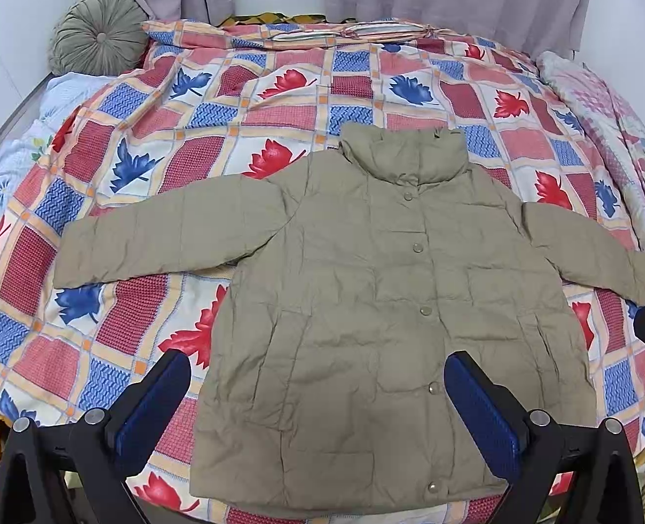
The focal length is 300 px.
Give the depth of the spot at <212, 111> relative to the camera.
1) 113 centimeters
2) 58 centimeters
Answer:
2) 58 centimeters
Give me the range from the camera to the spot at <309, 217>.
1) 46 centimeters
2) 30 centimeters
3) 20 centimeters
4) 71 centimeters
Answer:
1) 46 centimeters
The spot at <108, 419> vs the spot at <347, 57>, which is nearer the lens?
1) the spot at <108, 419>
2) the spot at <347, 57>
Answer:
1) the spot at <108, 419>
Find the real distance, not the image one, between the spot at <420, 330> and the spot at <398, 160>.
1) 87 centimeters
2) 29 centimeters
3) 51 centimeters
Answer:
2) 29 centimeters
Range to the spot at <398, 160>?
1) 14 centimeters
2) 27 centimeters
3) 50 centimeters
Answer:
3) 50 centimeters
